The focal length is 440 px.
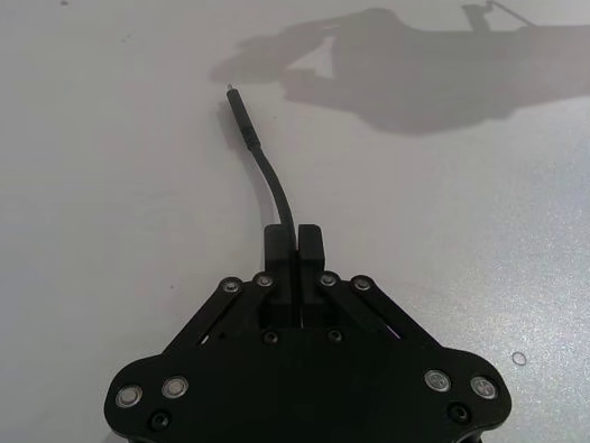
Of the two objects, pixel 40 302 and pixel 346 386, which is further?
pixel 40 302

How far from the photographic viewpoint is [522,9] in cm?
27.6

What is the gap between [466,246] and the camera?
0.20 meters

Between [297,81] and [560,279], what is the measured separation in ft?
0.53

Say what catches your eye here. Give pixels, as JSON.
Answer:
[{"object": "data cable", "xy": [247, 130]}]

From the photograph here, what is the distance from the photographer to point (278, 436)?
9.7 centimetres

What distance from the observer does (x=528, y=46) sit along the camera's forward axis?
0.851 feet

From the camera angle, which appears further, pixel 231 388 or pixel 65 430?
pixel 65 430

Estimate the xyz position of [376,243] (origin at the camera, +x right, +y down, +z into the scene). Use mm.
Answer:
(36, 10, 200)

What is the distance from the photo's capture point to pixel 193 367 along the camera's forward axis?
0.11m

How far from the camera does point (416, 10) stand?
0.909 ft

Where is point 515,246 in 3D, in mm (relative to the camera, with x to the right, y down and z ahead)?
(98, 11, 200)

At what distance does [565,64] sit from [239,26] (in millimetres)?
192

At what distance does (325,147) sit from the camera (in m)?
0.23

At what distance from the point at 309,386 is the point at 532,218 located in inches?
5.88

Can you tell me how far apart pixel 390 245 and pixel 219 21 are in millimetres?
179

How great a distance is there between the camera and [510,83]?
245 millimetres

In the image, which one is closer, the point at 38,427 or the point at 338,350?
the point at 338,350
